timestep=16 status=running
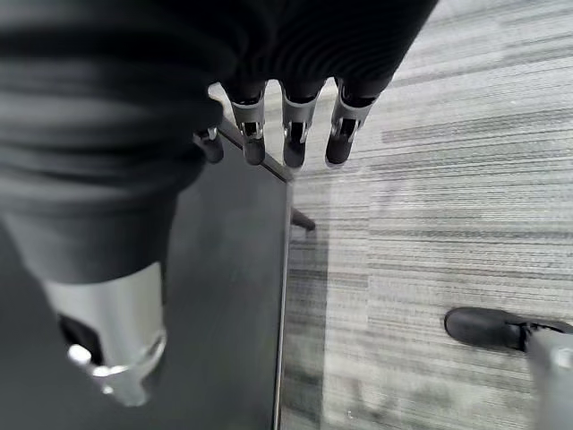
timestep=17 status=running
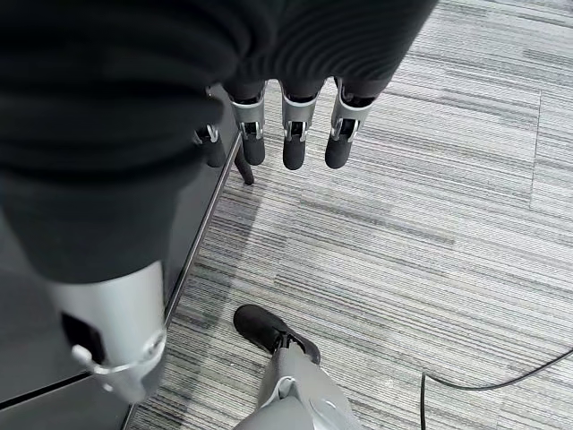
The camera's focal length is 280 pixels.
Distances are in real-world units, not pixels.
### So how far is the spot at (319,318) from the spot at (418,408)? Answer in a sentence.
Between the spot at (319,318) and the spot at (418,408), the distance is 230mm.

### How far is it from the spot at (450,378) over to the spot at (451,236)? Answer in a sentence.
The estimated distance from the spot at (451,236) to the spot at (450,378) is 271mm.

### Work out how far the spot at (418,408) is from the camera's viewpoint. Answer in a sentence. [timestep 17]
The z-distance from the camera to the spot at (418,408) is 515mm.

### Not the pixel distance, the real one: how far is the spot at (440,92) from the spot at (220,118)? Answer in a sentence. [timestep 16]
The distance separating the spot at (440,92) and the spot at (220,118) is roughly 688mm.

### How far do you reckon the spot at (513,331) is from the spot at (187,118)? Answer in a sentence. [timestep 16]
The distance of the spot at (513,331) from the spot at (187,118) is about 603mm.

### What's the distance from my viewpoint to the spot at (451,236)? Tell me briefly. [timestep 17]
The spot at (451,236) appears at a camera distance of 591mm.

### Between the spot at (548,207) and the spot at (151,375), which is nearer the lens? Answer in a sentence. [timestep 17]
In the depth comparison of the spot at (151,375) and the spot at (548,207), the closer one is the spot at (151,375).

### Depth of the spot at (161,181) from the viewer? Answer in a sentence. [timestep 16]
The distance from the camera to the spot at (161,181) is 63mm.

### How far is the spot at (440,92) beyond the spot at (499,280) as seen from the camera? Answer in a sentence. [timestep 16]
The front-to-back separation from the spot at (499,280) back to the spot at (440,92) is 95mm.

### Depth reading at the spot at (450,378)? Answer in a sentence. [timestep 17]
The z-distance from the camera to the spot at (450,378) is 523mm.

